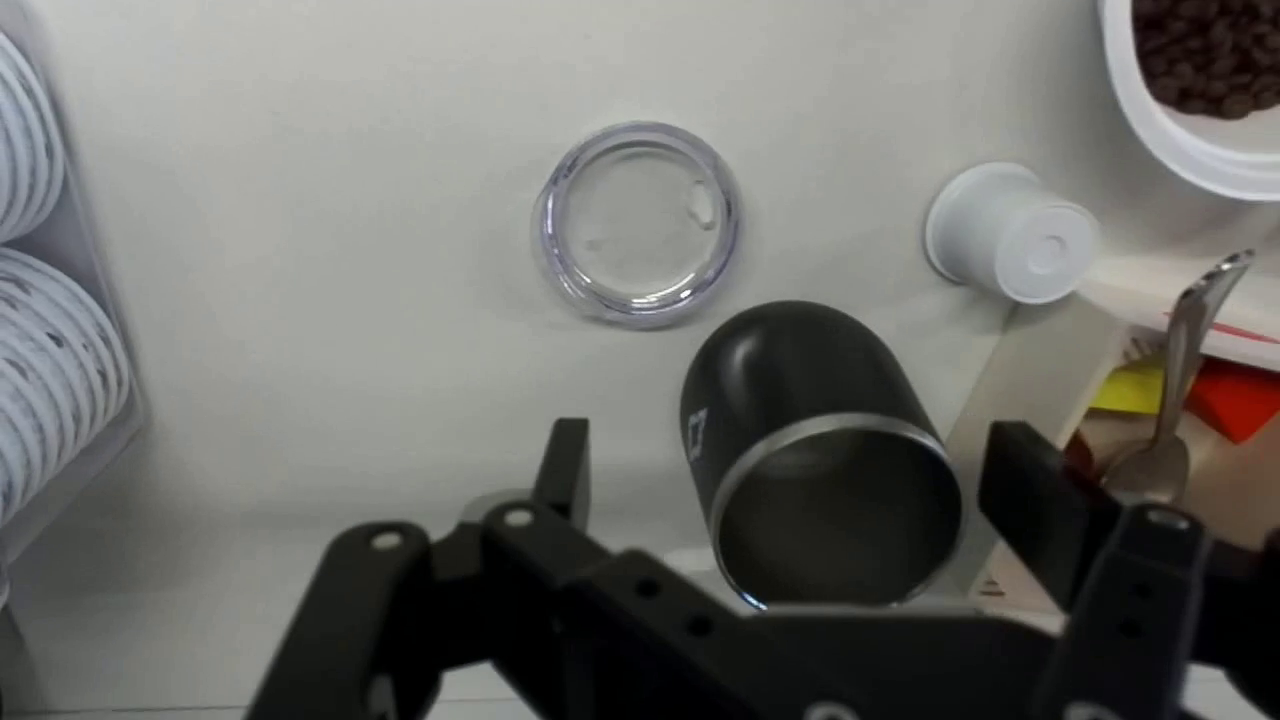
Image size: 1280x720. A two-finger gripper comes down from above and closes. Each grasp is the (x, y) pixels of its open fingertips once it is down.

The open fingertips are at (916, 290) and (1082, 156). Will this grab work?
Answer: Yes

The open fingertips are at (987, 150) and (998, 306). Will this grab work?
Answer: Yes

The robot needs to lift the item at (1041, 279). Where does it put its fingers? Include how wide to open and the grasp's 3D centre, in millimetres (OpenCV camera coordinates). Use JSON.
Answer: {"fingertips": [[924, 254], [1083, 201]], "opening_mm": 61, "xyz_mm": [138, -52, 284]}

